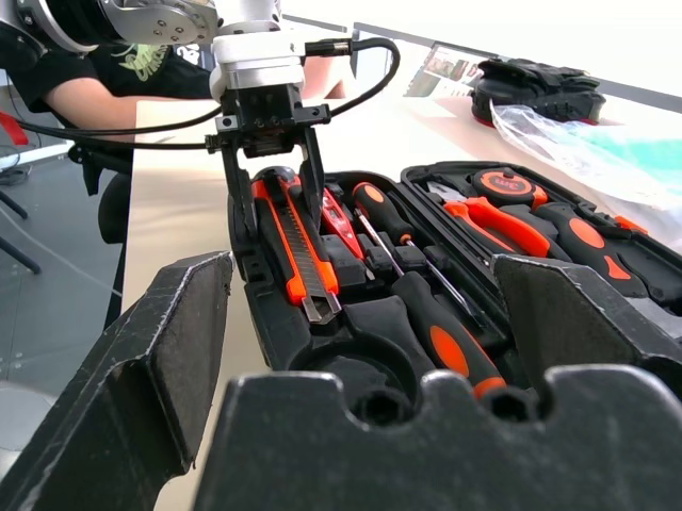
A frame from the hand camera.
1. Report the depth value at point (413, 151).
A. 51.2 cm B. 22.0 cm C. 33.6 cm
A
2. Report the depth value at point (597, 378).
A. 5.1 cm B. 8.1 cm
A
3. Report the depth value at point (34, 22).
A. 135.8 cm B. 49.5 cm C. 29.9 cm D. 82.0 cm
C
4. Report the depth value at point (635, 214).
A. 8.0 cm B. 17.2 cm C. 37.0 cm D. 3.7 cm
C
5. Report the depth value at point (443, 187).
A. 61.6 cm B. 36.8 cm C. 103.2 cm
B
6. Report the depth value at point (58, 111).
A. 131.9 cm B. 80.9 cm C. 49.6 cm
B
